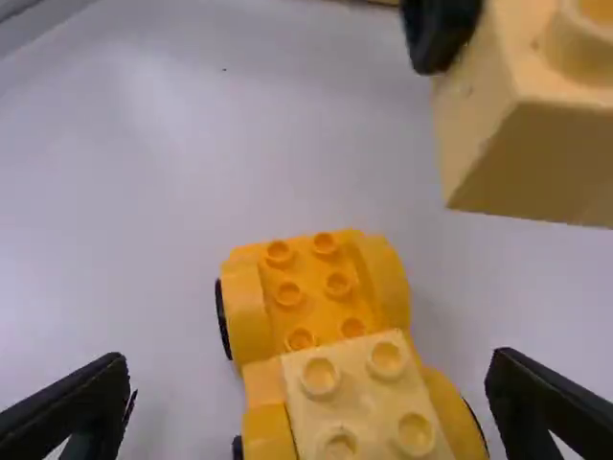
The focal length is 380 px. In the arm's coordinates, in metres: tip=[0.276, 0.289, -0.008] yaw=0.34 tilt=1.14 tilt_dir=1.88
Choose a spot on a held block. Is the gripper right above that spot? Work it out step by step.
Held block: at (535, 152)
Spot straight below the gripper: (310, 372)
Offset right in the image ~ 0.022 m
Offset up in the image ~ 0.001 m
Image right, in the arm's axes = (cos(yaw), sin(yaw)) = (cos(0.34), sin(0.34)) = (0.943, 0.333)
Image up, in the arm's axes = (-sin(yaw), cos(yaw)) = (-0.333, 0.943)
Move = offset right * image right + offset up * image up = 0.022 * (0.943, 0.333) + 0.001 * (-0.333, 0.943) = (0.020, 0.008) m
Target = tip + move = (0.276, 0.289) + (0.020, 0.008) = (0.296, 0.297) m
Length of the move = sqrt(0.020**2 + 0.008**2) = 0.022 m
Lined up (within 0.02 m)? 0.022 >= 0.02, so no
